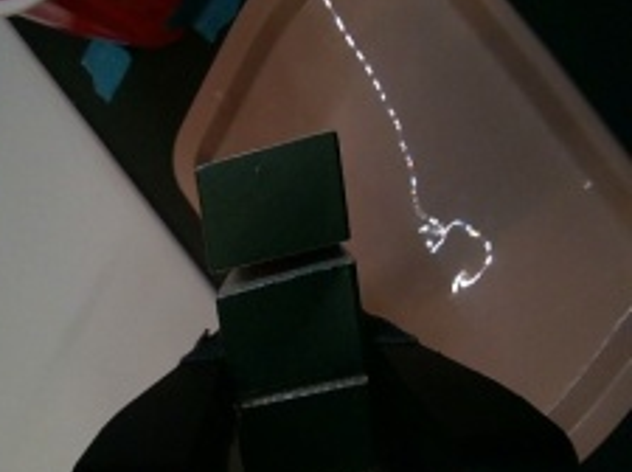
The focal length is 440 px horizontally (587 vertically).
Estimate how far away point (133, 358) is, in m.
0.272
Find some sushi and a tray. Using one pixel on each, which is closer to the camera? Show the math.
Sushi: pixel (279, 209), depth ≈ 10.1 cm
Tray: pixel (515, 96), depth ≈ 20.7 cm
Comparison: 10.1 < 20.7
Answer: sushi
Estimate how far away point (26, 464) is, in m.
0.297
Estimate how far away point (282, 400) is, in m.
0.106
